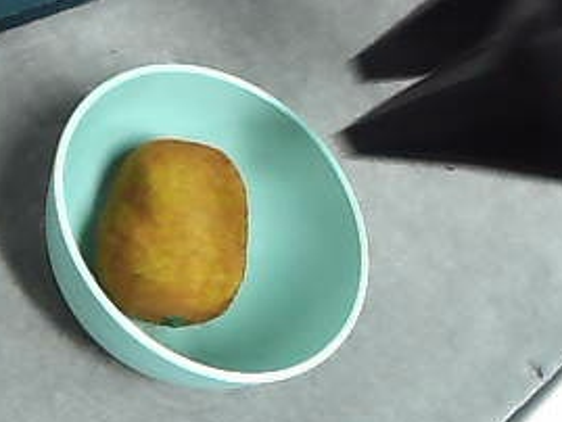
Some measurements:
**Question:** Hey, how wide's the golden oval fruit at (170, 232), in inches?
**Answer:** 2.2

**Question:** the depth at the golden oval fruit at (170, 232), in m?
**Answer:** 0.327

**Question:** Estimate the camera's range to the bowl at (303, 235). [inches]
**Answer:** 14.7

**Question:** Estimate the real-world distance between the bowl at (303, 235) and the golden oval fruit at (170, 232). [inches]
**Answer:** 2.7

